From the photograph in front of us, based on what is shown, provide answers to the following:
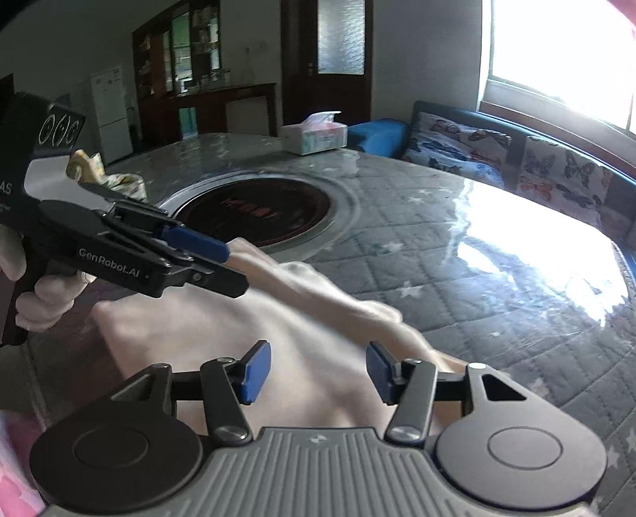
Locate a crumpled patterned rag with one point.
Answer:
(107, 176)

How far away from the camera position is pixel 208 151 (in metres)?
0.666

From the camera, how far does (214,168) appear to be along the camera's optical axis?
55.4 cm

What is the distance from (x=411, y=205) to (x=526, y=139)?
5.128 ft

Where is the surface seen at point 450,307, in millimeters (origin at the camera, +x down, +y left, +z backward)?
(28, -117, -244)

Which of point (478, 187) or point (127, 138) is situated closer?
point (478, 187)

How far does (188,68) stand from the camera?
126.27 inches

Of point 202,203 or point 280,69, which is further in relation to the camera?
point 280,69

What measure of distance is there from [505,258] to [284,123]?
2579 mm

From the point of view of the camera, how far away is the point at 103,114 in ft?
9.016

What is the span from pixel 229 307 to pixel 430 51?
2.122 m

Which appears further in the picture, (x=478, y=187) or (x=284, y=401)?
(x=478, y=187)

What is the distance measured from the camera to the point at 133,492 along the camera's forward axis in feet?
0.105

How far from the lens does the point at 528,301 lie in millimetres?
247

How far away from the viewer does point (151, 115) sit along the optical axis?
134.38 inches

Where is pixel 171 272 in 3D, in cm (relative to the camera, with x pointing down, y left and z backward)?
(-0.2, 7.8, -14.5)

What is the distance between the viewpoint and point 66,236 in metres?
0.105

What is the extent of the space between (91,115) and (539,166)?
15.917 ft
